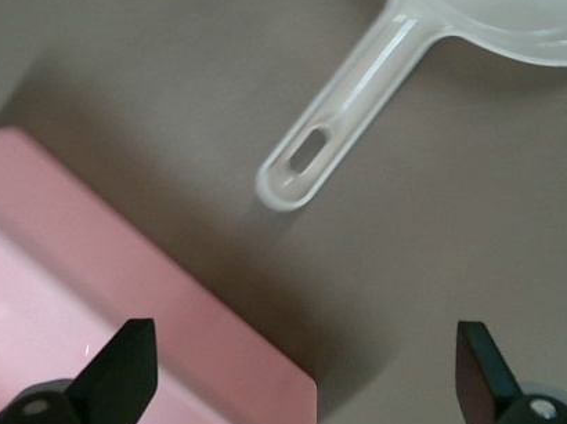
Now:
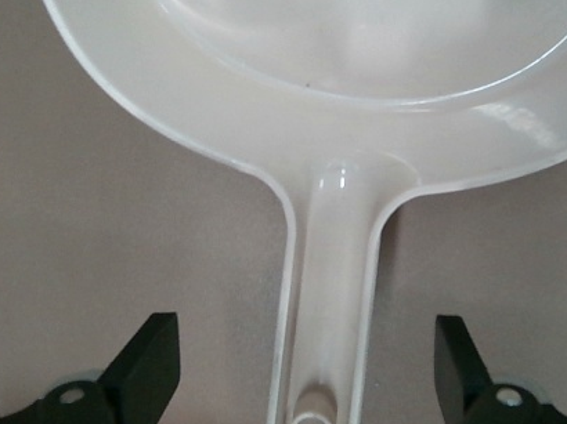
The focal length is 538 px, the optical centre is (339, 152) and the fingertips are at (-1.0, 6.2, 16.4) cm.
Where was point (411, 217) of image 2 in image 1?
[426, 85]
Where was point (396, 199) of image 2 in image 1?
[443, 33]
